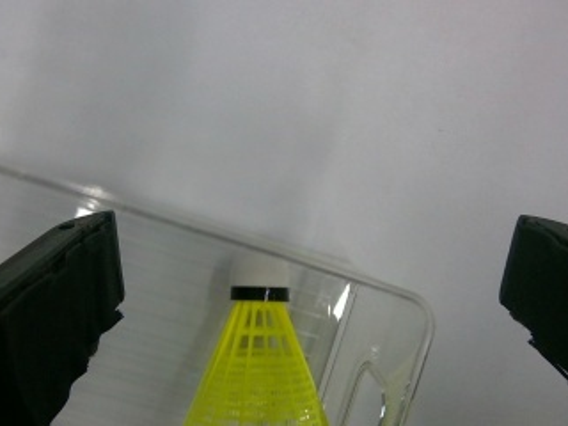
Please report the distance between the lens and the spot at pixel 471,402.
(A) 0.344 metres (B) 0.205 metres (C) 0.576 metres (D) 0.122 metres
B

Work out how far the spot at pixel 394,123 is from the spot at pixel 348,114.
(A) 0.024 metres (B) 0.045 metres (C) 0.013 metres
A

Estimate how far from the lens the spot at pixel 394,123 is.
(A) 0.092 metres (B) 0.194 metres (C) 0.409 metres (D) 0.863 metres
B

